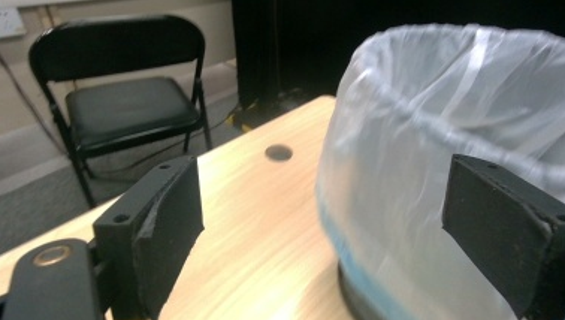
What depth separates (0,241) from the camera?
45.39 inches

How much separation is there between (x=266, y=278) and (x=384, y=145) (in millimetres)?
264

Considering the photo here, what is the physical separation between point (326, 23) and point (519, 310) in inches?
65.14

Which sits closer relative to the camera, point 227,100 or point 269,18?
point 269,18

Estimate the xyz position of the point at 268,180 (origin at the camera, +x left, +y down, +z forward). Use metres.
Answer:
(0.023, 0.033, 0.528)

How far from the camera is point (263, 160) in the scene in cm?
56.7

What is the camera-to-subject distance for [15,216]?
4.070ft

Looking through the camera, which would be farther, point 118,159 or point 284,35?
point 284,35

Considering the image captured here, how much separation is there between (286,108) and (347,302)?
61.58 inches

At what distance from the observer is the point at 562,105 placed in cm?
28.7

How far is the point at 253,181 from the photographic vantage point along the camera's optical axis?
52.2 cm

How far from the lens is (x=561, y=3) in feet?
3.23

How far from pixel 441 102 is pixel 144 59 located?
32.99 inches

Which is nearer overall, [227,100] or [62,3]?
[62,3]

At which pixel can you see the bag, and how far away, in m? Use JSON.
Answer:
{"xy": [452, 145], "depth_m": 0.159}

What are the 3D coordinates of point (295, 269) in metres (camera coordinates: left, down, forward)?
(-0.016, 0.136, 0.402)

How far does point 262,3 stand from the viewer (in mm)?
1436

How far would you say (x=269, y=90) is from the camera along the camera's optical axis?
5.637 feet
